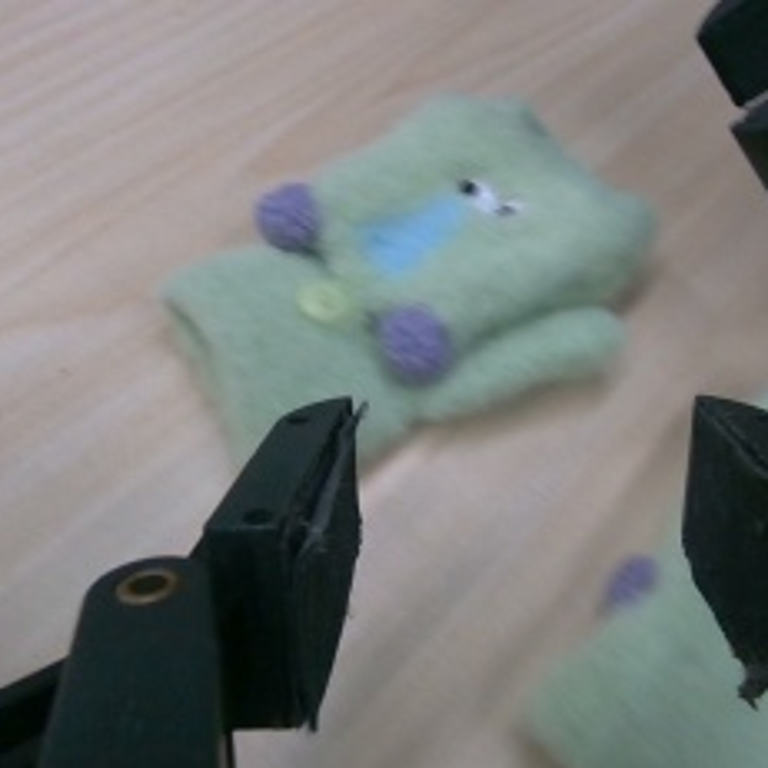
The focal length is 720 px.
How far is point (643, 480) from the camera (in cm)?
16.7
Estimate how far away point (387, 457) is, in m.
0.161
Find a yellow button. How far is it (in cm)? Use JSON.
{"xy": [324, 300], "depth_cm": 15.9}
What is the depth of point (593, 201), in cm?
17.5
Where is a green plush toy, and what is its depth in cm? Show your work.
Location: (437, 274)
Edge pixels: (212, 388), (610, 189)
Size in pixels = sqrt((610 - 212)^2 + (388 - 189)^2) = 445 px
Physical size ≈ 10.6 cm
Distance from the camera = focal length * physical size / size in pixels = 720 * 10.6 / 445 = 17.2 cm
